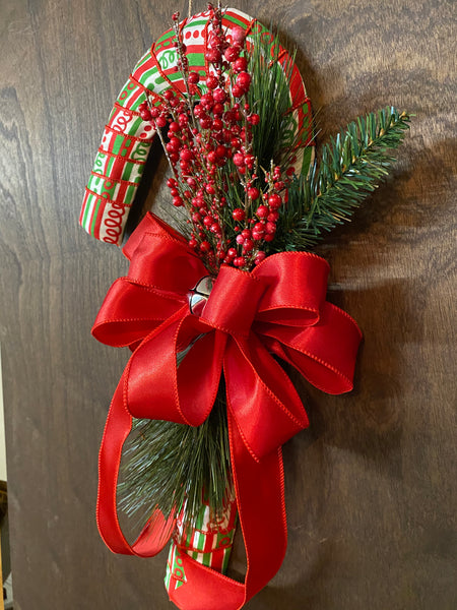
What's the 3D distance the large red bow @ [193, 384] to the red ribbon tail @ [109, 487]? -> 12.4 cm.
does the camera sit more than 140 cm from the large red bow -> No.
dist the red berry sprig @ [216, 151] to the point at [336, 473]? -> 28.3 cm.
What's the range from the camera to the red berry sprig @ [216, 151]? -> 61.8 cm.
Please report the distance between the lens and the red ribbon tail @ [109, 487]. -> 69.6 cm.
